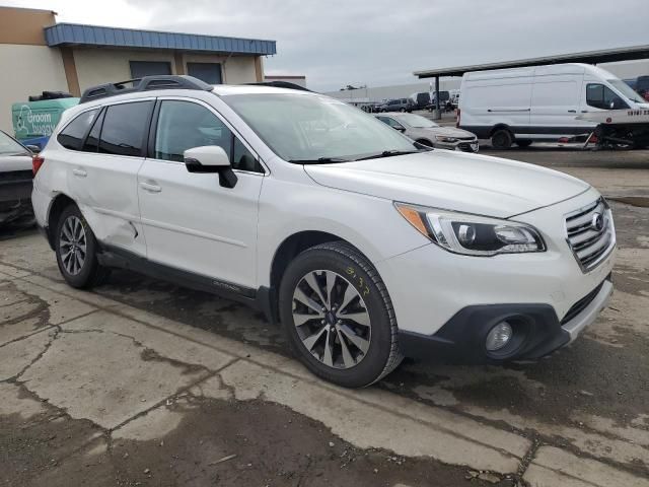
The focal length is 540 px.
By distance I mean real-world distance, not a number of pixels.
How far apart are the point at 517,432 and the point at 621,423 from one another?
0.53 meters

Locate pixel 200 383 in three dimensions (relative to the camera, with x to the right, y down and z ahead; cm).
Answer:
(-74, 83, 320)

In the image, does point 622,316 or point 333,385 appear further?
point 622,316

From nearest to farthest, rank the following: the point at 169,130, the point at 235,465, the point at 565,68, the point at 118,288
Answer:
the point at 235,465, the point at 169,130, the point at 118,288, the point at 565,68

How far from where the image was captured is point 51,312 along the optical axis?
4371mm

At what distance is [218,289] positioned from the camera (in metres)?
3.55

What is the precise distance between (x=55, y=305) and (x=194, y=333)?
1.46 m

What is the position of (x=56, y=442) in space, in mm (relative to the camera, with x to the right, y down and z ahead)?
(-1341, 996, 2689)

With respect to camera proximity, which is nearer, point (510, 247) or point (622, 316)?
point (510, 247)

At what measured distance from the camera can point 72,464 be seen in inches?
99.3

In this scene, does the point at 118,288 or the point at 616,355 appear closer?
the point at 616,355

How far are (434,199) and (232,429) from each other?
154cm

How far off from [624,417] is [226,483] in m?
1.99

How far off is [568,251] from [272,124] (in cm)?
193

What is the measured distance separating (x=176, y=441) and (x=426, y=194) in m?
1.73

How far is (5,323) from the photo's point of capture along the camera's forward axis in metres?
4.23

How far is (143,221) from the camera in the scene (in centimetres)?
393

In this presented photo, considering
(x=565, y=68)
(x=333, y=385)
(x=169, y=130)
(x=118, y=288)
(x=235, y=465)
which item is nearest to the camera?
(x=235, y=465)

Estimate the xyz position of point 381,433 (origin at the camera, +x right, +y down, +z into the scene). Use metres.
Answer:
(0.28, 0.94, 2.65)

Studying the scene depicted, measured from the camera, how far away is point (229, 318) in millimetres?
4164

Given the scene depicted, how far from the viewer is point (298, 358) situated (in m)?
3.25

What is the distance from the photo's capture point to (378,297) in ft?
8.90

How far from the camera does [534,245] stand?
2.54 metres
